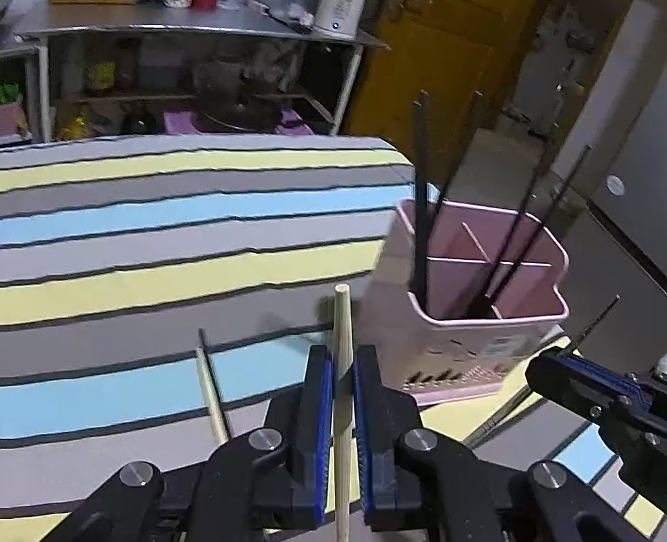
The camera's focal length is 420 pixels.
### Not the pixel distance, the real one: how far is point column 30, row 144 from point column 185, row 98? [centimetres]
Straight line: 61.0 centimetres.

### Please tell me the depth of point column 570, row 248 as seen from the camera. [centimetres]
It's 113.1 centimetres away.

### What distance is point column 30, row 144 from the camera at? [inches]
Approximately 36.4 inches.

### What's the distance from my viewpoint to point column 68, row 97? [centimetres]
Roughly 112.2 centimetres.

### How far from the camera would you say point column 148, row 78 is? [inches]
Around 50.0 inches.

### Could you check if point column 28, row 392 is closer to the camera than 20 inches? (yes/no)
yes

